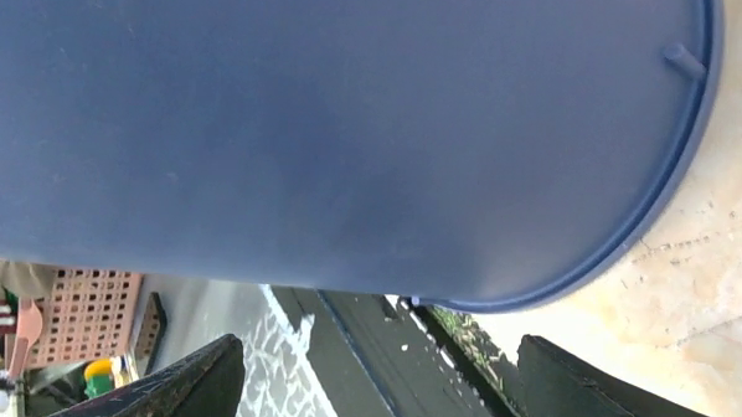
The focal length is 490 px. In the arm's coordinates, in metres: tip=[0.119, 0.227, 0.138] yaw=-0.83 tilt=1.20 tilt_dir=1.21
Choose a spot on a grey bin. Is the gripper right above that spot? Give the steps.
Grey bin: pixel (462, 143)
Spot straight below the gripper: (589, 340)
Error right in the image: about 0.023 m, ignoring height (the point only appears left of the landing spot because of the viewpoint)
Error up in the image: about 0.060 m
Image right, in the arm's axes = (cos(yaw), sin(yaw)) = (cos(-0.83), sin(-0.83)) = (0.675, -0.738)
Image up, in the arm's axes = (-sin(yaw), cos(yaw)) = (0.738, 0.675)
Move = error right * image right + error up * image up = 0.023 * (0.675, -0.738) + 0.060 * (0.738, 0.675) = (0.060, 0.024) m
Goal = tip + move = (0.119, 0.227) + (0.060, 0.024) = (0.179, 0.251) m
Distance to move = sqrt(0.060^2 + 0.024^2) = 0.065 m
Lined up (within 0.02 m)? 0.065 >= 0.02, so no
